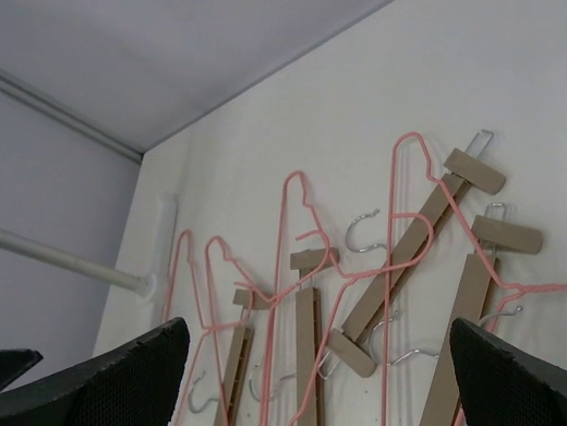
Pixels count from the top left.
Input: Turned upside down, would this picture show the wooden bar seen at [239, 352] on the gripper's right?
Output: yes
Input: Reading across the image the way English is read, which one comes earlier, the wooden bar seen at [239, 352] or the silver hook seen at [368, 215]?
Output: the wooden bar
